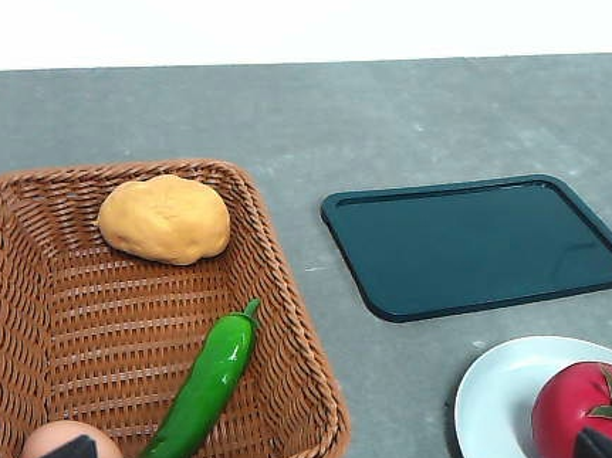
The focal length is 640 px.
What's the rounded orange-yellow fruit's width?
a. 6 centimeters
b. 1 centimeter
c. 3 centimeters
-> a
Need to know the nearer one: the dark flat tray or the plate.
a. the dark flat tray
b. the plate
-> b
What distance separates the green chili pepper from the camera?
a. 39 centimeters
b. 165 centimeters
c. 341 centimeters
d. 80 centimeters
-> a
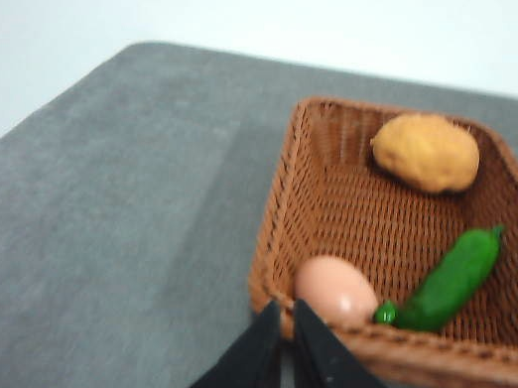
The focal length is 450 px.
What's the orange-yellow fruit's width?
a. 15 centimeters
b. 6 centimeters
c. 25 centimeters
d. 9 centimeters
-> d
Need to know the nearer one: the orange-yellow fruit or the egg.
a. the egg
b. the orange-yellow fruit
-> a
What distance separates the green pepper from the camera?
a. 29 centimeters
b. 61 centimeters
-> a
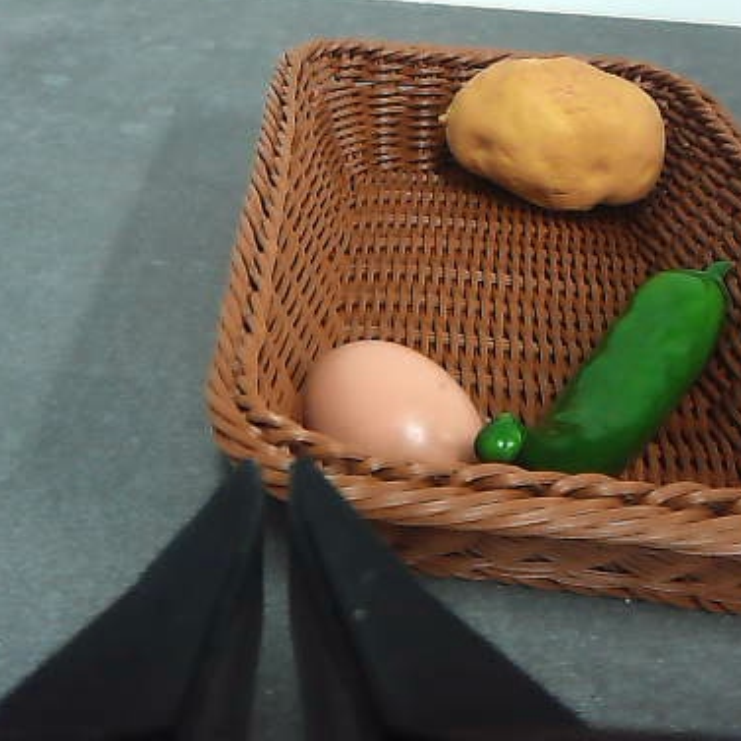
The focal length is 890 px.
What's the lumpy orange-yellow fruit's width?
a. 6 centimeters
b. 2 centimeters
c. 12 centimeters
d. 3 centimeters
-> a
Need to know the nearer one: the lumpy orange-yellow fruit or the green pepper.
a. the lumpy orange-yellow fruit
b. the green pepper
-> b
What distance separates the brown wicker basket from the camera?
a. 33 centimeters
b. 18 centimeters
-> a
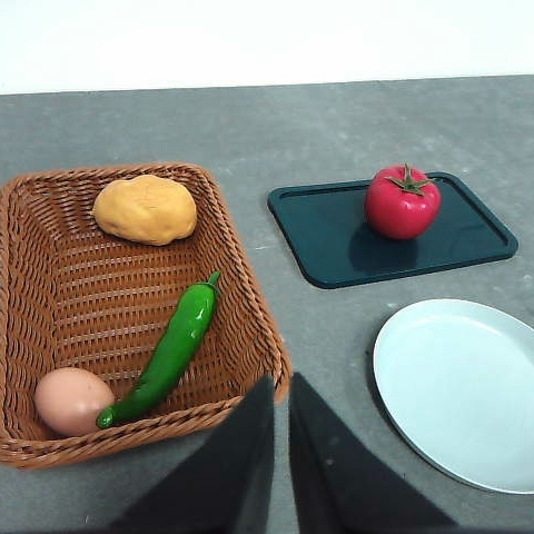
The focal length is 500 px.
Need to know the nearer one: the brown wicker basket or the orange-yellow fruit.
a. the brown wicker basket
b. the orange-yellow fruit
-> a
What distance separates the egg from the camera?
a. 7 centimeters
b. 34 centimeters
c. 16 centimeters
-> b
